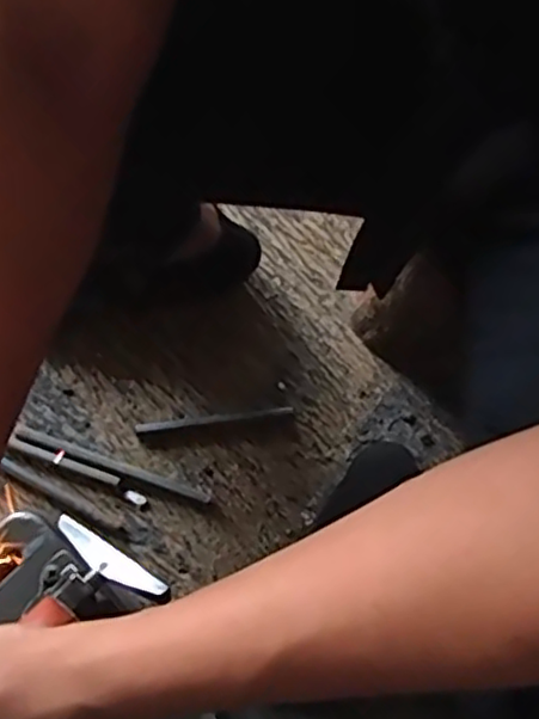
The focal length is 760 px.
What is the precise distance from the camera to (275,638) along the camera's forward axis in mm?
250

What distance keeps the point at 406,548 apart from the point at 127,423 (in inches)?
20.02

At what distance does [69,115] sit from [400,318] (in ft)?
1.54

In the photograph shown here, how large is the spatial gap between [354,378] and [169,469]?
0.668 ft

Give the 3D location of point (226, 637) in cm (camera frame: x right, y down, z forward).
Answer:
(-1.5, 9.7, 25.7)

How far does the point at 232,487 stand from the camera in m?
0.71

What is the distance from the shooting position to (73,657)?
0.27 metres

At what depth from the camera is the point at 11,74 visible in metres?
0.28

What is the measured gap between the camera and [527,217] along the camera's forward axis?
43.2cm

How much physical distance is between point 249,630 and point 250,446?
0.47 metres

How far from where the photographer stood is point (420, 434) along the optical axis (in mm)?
747

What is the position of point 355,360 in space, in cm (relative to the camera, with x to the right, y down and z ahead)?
(8.3, 0.4, 76.5)

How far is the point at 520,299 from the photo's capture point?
428mm

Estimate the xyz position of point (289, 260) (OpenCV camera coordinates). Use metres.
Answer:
(0.018, -0.096, 0.787)

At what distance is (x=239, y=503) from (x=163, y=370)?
0.15m

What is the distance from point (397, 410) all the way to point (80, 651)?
1.703ft

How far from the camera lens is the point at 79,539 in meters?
0.60

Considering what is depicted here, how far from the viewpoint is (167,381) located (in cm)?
73.5
